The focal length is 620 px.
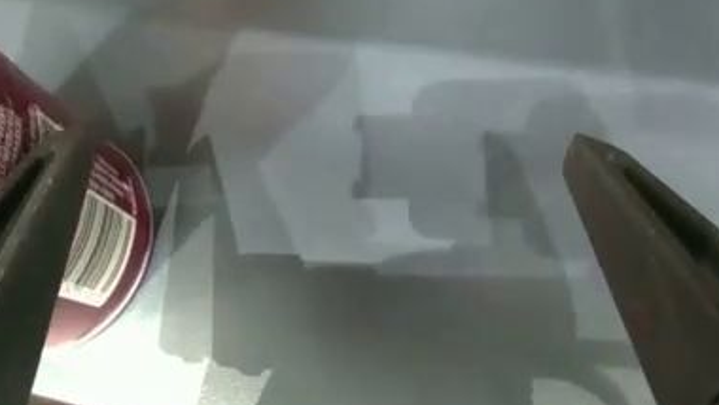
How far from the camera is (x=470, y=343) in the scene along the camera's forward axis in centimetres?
17.0

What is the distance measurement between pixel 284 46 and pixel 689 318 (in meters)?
0.14

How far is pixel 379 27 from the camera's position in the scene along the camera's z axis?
19.9 cm

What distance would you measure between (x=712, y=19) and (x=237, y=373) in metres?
0.17

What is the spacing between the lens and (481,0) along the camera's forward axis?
0.20m

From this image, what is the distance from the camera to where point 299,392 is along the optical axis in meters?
0.17

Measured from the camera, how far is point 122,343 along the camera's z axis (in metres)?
0.17

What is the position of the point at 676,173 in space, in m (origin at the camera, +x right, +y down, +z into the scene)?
(0.087, -0.008, 0.180)

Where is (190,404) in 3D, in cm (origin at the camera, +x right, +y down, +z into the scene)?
(-4.7, 5.5, 16.7)

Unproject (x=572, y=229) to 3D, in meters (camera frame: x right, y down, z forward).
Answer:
(0.058, 0.007, 0.177)

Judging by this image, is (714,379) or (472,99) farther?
(472,99)

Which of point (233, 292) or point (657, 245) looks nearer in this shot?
point (657, 245)

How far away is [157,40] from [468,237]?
4.80 inches

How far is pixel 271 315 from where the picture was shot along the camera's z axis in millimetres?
174

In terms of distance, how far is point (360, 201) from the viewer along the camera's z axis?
0.18 meters

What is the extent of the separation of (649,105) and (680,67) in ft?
0.05

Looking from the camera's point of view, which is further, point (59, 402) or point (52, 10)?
point (52, 10)

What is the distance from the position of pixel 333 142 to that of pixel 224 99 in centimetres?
4.0

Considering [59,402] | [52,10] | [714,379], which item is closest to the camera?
[714,379]

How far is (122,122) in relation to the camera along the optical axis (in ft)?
0.64

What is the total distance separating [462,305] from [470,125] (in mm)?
53

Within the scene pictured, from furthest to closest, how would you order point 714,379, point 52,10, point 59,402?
point 52,10, point 59,402, point 714,379

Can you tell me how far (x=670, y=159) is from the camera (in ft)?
0.59
